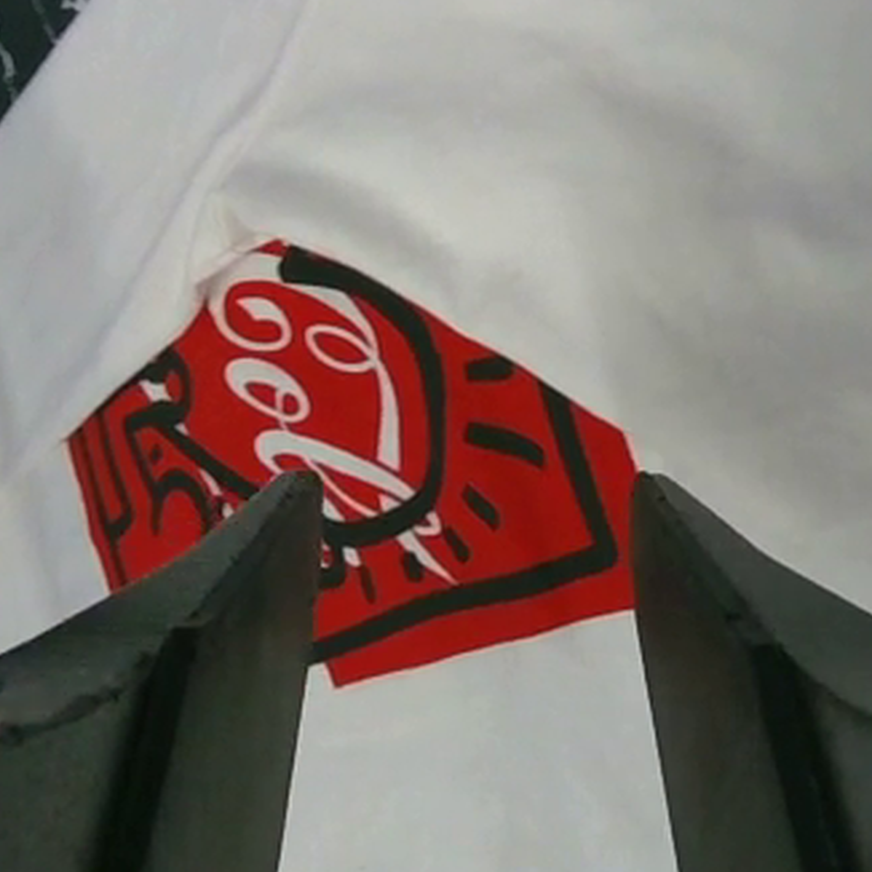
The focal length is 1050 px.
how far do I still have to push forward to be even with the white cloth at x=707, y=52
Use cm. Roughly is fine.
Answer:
Still 11 centimeters.
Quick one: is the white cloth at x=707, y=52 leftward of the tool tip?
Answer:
no
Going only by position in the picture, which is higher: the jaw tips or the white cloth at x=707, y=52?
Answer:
The white cloth at x=707, y=52 is higher in the picture.
